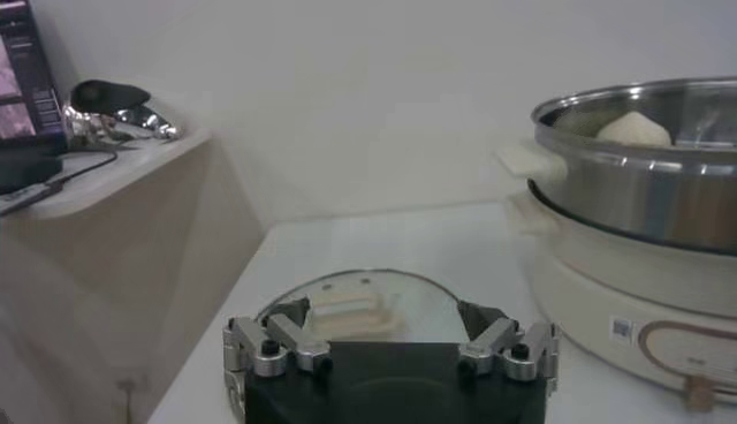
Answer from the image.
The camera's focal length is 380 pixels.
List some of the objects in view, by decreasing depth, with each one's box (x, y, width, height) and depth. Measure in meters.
- black and silver object: [0, 0, 67, 154]; 0.684 m
- black and silver object: [63, 80, 119, 69]; 0.625 m
- glass pot lid: [257, 270, 212, 73]; 0.487 m
- white electric cooker: [507, 192, 230, 217]; 0.303 m
- stainless steel steamer pot: [529, 78, 208, 178]; 0.259 m

